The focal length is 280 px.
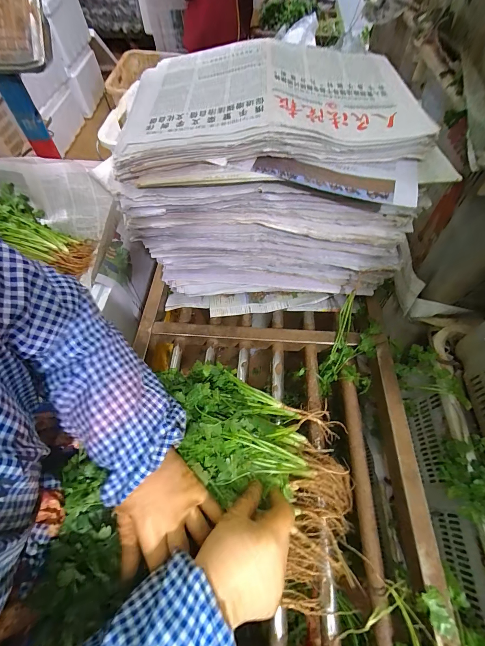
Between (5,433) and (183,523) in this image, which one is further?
(183,523)

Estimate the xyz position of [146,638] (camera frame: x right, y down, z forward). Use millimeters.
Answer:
(-74, 243, 219)

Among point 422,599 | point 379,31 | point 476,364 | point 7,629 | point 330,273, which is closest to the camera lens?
point 7,629

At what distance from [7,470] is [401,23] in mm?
1476

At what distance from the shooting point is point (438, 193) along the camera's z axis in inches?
23.83

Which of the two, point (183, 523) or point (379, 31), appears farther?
point (379, 31)

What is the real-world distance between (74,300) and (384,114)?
0.458 meters

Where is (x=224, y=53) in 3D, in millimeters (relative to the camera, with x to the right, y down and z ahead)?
(-31, -457, 481)

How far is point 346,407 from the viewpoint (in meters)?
0.455

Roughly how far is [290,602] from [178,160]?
0.535 m

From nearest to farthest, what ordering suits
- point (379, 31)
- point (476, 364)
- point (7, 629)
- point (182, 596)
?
1. point (182, 596)
2. point (7, 629)
3. point (476, 364)
4. point (379, 31)

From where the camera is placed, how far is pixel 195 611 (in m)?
0.235

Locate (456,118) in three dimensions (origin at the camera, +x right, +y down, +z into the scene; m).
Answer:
(0.386, -0.370, 0.513)

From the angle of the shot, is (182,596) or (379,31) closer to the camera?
(182,596)

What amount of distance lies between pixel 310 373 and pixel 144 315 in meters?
0.320

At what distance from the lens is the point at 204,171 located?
35.7 centimetres

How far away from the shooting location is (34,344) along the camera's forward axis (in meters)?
0.266

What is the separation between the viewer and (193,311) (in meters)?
0.557

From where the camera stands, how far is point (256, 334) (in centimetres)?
51.3

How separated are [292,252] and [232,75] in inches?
11.42

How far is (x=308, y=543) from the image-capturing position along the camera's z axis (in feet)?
1.130

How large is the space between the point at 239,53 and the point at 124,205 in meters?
0.341

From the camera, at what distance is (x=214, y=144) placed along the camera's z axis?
0.354 meters
